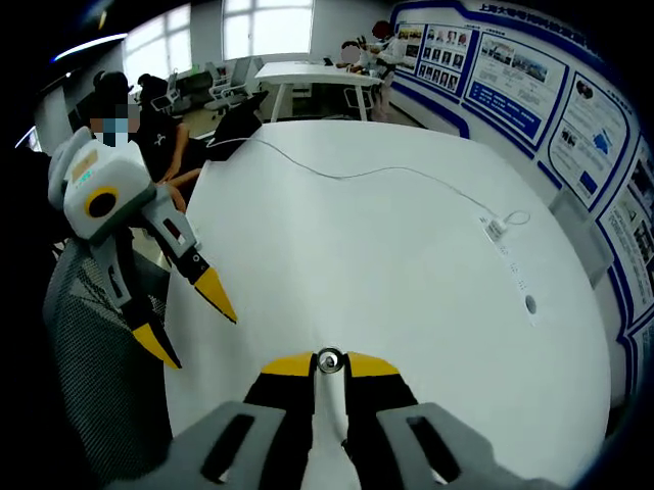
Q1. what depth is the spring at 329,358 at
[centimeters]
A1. about 11.7 centimeters

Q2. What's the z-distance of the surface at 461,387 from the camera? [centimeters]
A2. about 19.7 centimeters

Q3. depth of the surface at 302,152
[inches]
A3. about 18.0 inches

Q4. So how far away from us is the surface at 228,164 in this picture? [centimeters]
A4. about 41.8 centimeters

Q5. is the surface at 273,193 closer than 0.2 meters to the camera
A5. nope

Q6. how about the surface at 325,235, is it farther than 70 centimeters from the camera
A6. nope

